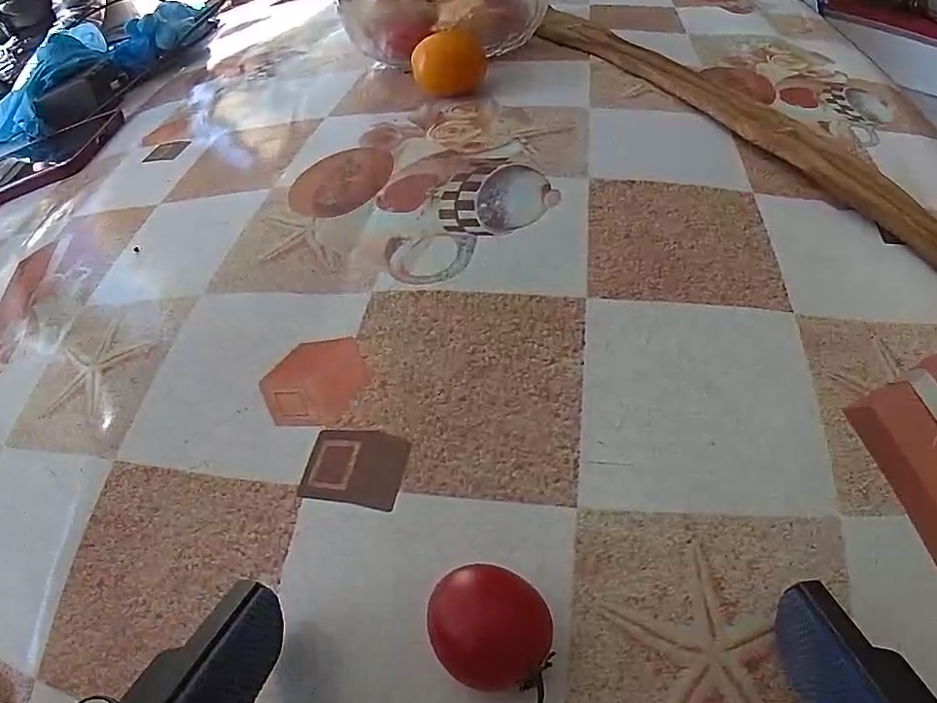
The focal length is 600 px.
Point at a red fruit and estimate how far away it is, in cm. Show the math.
Position in the image: (490, 624)
Edges: (429, 604), (551, 654)
Apparent span = sqrt((551 - 429)^2 + (654 - 604)^2) = 132 px
Real span ≈ 2.3 cm
Distance from the camera = focal length * real span / apparent span = 600 * 2.3 / 132 = 10.5 cm
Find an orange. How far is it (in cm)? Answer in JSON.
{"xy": [447, 62], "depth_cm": 24.0}
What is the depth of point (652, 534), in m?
0.124
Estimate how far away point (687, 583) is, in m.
0.117
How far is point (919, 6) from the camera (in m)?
1.309
